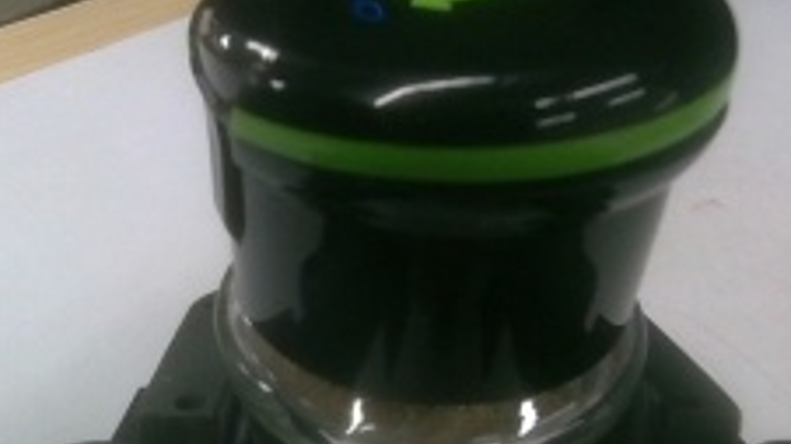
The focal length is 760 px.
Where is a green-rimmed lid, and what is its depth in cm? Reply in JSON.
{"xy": [449, 54], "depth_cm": 4.6}
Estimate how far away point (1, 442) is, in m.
0.161
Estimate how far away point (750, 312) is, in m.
0.197
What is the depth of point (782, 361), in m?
0.183
